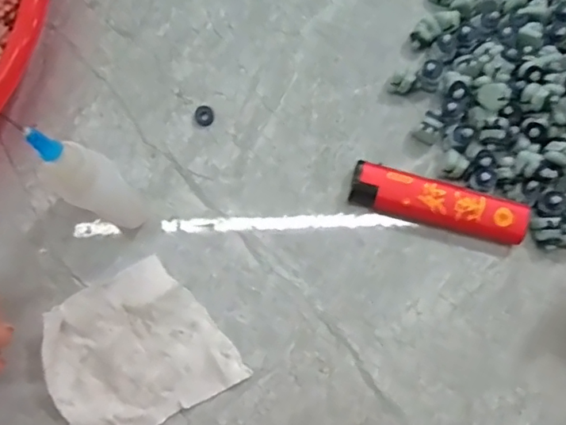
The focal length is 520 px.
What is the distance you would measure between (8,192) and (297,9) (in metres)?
0.159

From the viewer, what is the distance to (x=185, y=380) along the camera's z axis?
0.216 m

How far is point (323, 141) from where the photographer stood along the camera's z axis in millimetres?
242

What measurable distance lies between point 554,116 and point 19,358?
25.3 centimetres

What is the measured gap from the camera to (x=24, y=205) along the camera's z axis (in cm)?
23.0

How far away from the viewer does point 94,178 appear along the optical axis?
18.2cm

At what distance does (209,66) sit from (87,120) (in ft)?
0.203

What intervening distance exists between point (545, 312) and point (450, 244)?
51 mm

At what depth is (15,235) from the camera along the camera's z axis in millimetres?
228

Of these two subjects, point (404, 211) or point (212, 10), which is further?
point (212, 10)

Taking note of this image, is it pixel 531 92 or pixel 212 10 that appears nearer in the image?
pixel 531 92

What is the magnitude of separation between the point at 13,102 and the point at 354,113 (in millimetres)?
157

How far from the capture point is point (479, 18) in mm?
245

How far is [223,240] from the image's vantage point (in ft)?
0.751

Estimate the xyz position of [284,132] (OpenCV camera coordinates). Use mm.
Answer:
(1, -37, 242)

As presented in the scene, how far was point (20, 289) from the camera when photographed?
0.224 m

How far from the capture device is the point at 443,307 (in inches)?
8.98

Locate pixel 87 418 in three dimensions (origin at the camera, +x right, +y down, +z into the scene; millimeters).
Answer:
(-79, 84, 212)

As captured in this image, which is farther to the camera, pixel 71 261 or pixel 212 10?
pixel 212 10

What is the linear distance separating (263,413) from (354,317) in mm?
56

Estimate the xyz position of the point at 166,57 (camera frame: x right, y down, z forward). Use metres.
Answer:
(-0.055, -0.073, 0.246)
